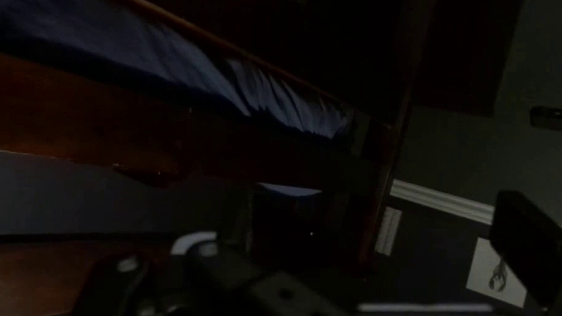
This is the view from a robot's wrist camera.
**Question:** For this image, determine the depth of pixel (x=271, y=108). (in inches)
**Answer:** 24.6 in

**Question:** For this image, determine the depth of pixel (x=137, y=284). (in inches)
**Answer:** 4.0 in

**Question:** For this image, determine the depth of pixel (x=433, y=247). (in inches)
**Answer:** 86.6 in

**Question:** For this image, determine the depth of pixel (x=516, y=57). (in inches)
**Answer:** 82.2 in

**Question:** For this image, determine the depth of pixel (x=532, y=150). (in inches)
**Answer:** 79.2 in

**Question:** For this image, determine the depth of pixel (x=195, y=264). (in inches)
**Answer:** 4.3 in

